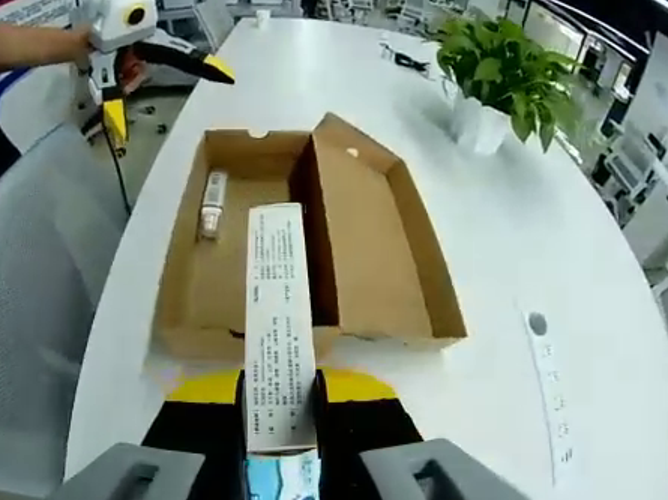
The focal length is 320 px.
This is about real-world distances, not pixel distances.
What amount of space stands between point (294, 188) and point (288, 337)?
14.98 inches

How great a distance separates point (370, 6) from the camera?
169.99 inches

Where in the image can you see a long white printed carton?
(279, 322)

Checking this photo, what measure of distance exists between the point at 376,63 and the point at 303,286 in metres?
1.073

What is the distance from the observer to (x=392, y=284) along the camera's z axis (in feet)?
1.161

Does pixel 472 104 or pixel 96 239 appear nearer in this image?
pixel 96 239

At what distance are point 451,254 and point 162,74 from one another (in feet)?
8.125

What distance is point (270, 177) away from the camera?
1.563 feet

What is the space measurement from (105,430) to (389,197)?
0.480m

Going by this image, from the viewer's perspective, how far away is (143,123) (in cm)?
171.6

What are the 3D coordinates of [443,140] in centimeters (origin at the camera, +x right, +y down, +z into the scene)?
(26.0, -24.6, 67.1)

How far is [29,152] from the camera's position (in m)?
0.227

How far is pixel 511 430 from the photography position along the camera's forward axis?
0.981 feet

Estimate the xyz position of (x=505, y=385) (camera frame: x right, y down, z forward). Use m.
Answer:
(0.225, 0.172, 0.337)

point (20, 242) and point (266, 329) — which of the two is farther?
point (20, 242)

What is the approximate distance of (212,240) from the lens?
388 millimetres

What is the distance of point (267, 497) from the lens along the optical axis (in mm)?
202

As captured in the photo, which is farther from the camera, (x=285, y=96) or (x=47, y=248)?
(x=285, y=96)
